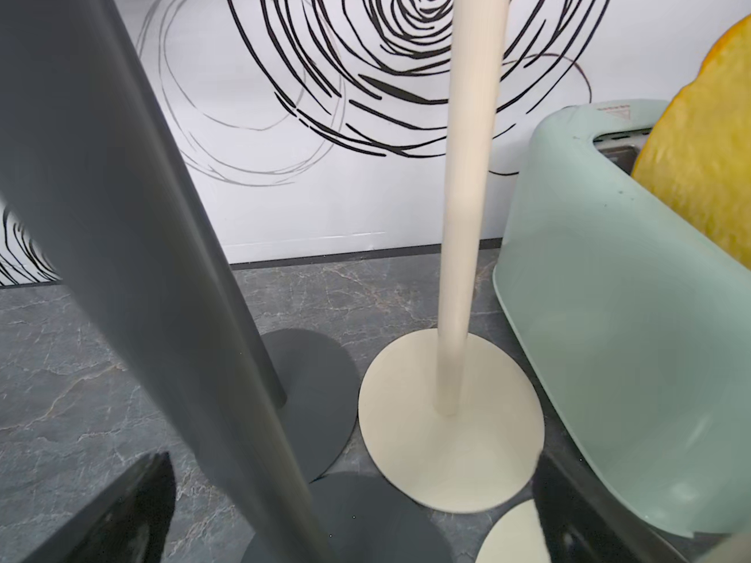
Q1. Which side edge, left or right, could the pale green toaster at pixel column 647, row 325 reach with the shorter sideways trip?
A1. Right.

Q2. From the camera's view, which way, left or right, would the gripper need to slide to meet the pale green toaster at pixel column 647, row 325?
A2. Right.

